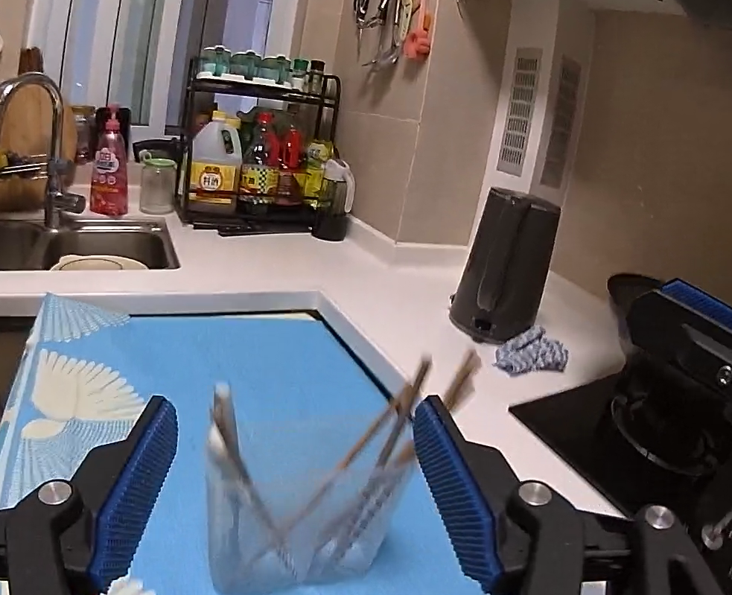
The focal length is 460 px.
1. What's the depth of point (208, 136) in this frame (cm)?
99.9 cm
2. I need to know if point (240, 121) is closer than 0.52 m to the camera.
no
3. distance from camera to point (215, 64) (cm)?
95.9 cm
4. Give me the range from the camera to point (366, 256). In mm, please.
1054 mm
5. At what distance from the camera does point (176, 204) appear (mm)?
1101 mm
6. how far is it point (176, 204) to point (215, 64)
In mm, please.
378 mm
